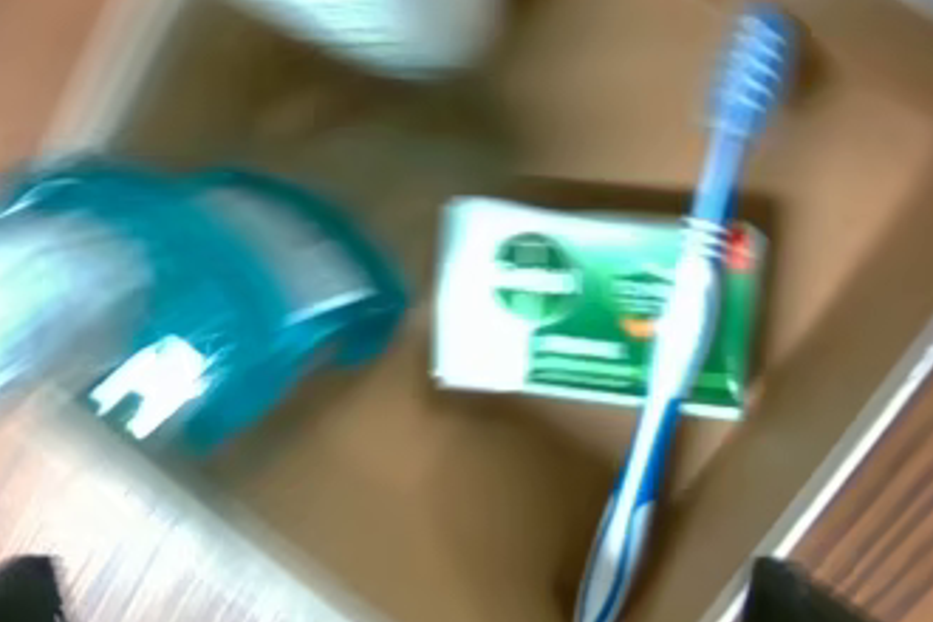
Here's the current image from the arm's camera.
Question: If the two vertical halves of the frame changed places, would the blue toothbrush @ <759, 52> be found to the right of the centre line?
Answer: no

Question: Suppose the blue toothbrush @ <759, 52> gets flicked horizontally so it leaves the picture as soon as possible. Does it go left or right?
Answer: right

